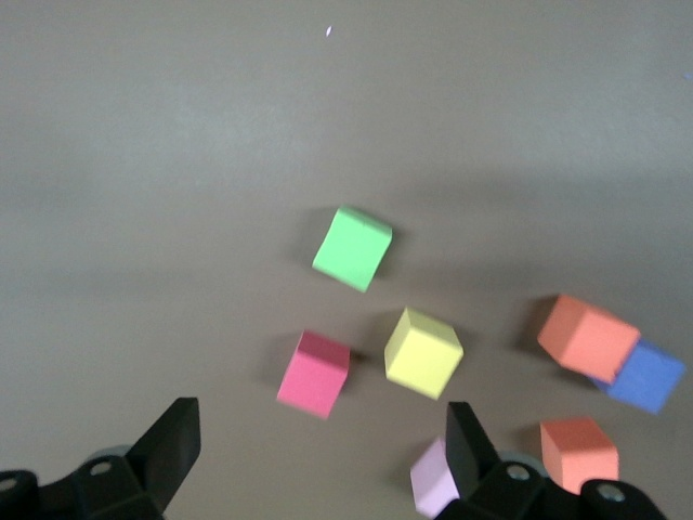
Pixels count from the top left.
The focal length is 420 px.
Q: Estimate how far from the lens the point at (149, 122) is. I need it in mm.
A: 445 mm
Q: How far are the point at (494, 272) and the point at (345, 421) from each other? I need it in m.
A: 0.257 m
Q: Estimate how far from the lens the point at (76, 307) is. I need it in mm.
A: 499 mm
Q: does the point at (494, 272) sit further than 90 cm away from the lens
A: no
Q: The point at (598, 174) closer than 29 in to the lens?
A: yes
